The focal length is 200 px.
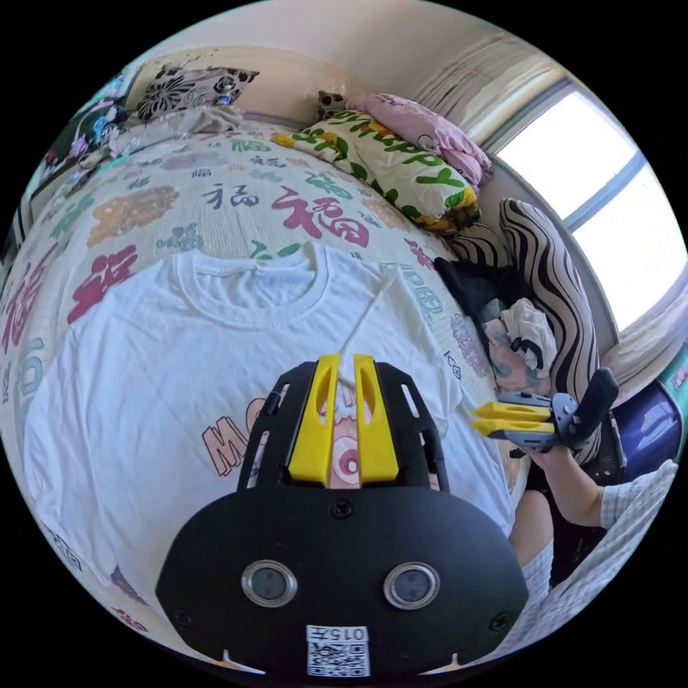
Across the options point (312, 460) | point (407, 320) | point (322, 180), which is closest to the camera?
point (312, 460)

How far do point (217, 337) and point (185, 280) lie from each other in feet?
0.298

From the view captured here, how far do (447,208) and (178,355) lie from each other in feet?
2.779

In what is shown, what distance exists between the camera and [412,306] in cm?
36.5

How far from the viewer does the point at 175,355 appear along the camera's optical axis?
0.513 ft

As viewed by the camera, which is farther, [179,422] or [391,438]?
[179,422]

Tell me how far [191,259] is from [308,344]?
18.5cm

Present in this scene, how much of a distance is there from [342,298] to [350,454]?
0.666 ft

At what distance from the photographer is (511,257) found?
1.990ft

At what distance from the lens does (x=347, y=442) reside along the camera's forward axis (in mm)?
202

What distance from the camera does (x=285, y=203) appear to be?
330 mm

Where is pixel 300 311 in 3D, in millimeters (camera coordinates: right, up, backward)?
(-56, 48, -240)

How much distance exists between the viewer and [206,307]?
7.44 inches

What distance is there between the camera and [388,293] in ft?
1.121

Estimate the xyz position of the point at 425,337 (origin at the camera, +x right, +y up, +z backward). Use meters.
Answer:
(0.142, 0.024, -0.344)

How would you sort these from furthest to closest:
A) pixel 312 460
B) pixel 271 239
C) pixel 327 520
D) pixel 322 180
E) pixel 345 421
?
pixel 322 180, pixel 271 239, pixel 345 421, pixel 312 460, pixel 327 520

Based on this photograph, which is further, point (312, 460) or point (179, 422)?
point (179, 422)

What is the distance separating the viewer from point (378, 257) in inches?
15.06

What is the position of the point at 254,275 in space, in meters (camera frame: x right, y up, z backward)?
(-0.114, 0.093, -0.224)

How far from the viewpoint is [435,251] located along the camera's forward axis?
621 millimetres

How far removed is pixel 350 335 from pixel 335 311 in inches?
1.50

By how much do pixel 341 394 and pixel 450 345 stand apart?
0.275 meters

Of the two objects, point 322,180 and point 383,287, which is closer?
point 383,287
